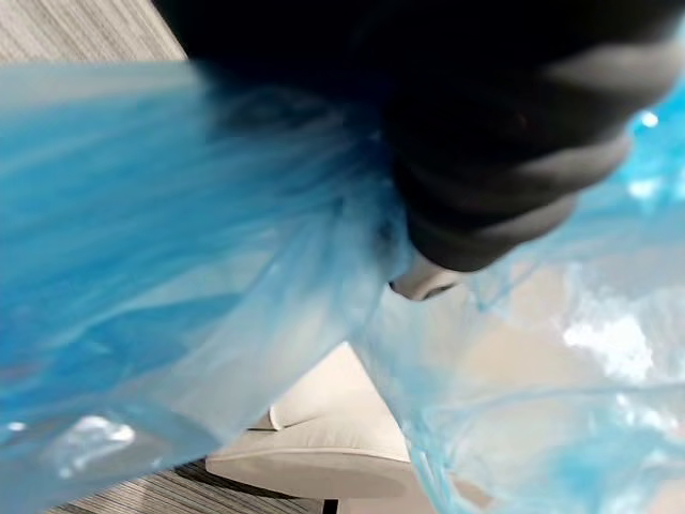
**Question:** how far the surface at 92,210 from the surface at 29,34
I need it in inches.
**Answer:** Approximately 35.1 inches.

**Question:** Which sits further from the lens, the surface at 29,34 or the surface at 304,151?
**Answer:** Probably the surface at 29,34.

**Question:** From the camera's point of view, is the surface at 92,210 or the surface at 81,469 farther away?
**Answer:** That would be the surface at 81,469.

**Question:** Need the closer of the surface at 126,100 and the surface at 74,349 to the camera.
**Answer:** The closer one is the surface at 126,100.

